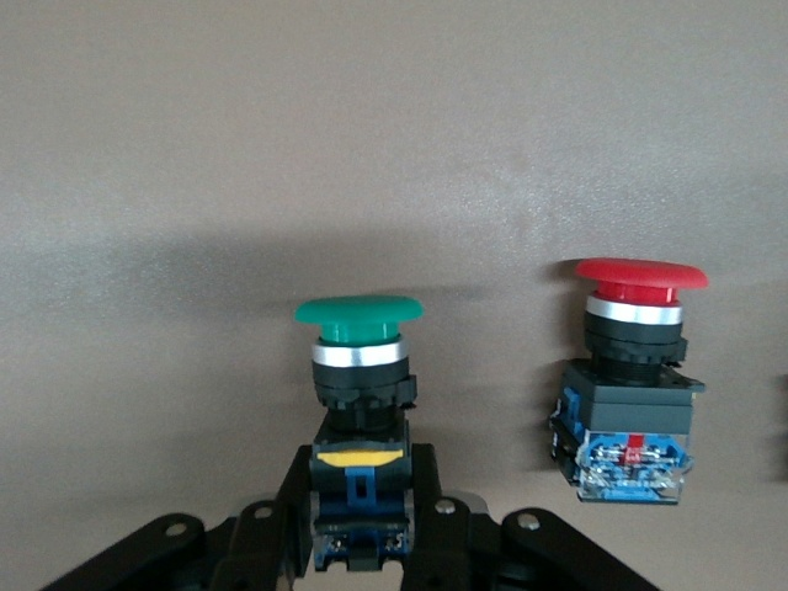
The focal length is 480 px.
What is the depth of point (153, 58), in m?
0.163
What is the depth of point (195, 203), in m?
0.169
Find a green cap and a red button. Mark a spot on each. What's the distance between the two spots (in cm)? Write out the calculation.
Green cap: at (353, 320), depth ≈ 13.2 cm
Red button: at (635, 282), depth ≈ 14.4 cm
Offset across the image ≈ 8.5 cm
Depth offset = 14.4 - 13.2 = 1.2 cm
Straight-line distance = sqrt(offset across the image^2 + depth offset^2) = sqrt(8.5^2 + 1.2^2) = 8.6 cm
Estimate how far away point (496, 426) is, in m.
0.177
